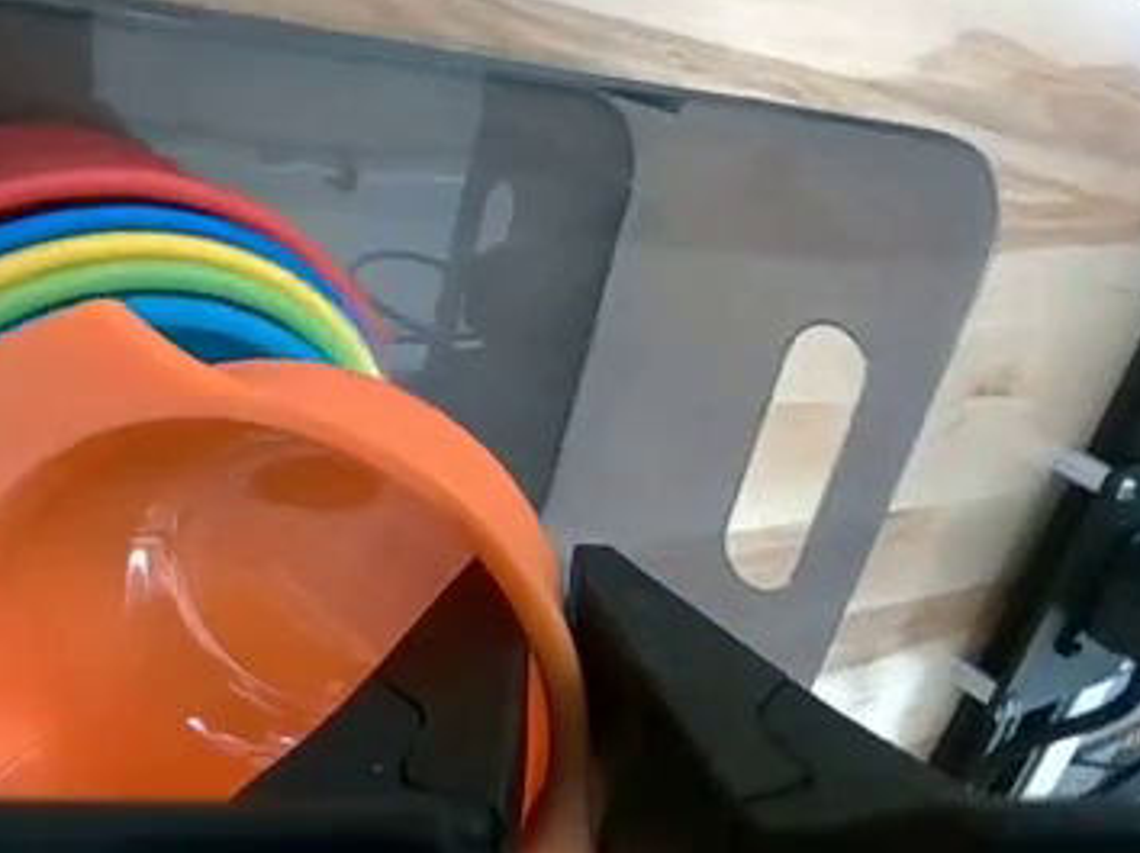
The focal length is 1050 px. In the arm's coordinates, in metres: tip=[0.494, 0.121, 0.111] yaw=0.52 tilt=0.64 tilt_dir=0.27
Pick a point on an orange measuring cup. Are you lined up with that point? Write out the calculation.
Orange measuring cup: at (217, 523)
Spot straight below the gripper: (154, 271)
Error right in the image ~ -0.027 m (measured parallel to the ground, though from here the point appears right of the landing spot)
Error up in the image ~ 0.006 m (measured parallel to the ground, though from here the point appears below the landing spot)
Image right, in the arm's axes = (cos(yaw), sin(yaw)) = (cos(0.52), sin(0.52)) = (0.868, 0.497)
Image up, in the arm's axes = (-sin(yaw), cos(yaw)) = (-0.497, 0.868)
Move = error right * image right + error up * image up = -0.027 * (0.868, 0.497) + 0.006 * (-0.497, 0.868) = (-0.026, -0.008) m
Goal = tip + move = (0.494, 0.121) + (-0.026, -0.008) = (0.468, 0.113) m
Length of the move = sqrt((-0.026)**2 + (-0.008)**2) = 0.027 m
Lined up (within 0.02 m)? 0.027 >= 0.02, so no
